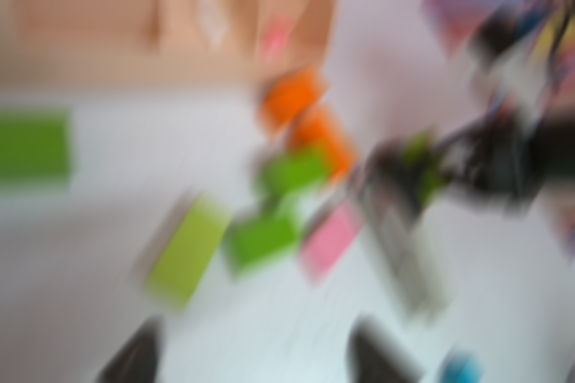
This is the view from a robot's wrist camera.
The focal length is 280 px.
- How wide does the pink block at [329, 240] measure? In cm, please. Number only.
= 3.4
